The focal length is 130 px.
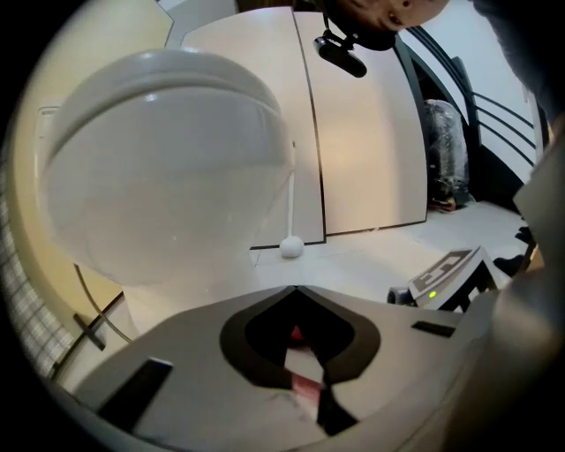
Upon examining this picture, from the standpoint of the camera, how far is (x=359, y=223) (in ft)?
2.076

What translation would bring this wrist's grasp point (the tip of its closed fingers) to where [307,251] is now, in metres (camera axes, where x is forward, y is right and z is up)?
(0.433, 0.082, -0.054)

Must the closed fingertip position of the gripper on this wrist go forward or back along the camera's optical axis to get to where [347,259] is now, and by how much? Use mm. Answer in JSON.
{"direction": "forward", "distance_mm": 323}

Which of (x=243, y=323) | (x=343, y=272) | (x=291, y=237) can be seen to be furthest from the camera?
(x=291, y=237)

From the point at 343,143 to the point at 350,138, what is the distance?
1.95 inches

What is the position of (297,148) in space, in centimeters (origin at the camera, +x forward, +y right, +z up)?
(52.5, 5.1, 33.0)

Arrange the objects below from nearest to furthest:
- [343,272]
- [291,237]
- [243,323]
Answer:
[243,323], [343,272], [291,237]

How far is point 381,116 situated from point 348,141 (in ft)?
0.925

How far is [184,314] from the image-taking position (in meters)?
0.059

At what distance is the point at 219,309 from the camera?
7.2 centimetres

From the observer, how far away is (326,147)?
1.775 feet

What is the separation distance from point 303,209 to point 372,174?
39.7 centimetres

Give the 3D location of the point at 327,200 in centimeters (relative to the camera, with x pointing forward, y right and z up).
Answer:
(60.1, 19.1, 11.4)

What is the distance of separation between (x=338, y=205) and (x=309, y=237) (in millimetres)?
207

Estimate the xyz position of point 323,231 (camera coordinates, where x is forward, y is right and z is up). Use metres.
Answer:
(0.616, 0.177, -0.031)

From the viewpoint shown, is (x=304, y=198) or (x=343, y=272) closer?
(x=343, y=272)

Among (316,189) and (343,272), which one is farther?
(316,189)

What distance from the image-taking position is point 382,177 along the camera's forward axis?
0.576 meters

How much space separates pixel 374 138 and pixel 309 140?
0.352 m

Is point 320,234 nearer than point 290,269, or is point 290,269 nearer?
point 290,269

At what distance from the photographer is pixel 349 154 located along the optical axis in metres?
0.549

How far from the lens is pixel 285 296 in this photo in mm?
94

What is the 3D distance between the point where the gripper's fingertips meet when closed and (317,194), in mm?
520

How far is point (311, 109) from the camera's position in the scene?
0.486m

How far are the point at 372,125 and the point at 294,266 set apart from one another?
0.766 meters

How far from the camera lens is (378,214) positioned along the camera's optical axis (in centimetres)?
62.2

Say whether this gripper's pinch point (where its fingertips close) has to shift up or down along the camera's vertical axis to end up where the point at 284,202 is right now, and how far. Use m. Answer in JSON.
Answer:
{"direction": "up", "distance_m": 0.153}
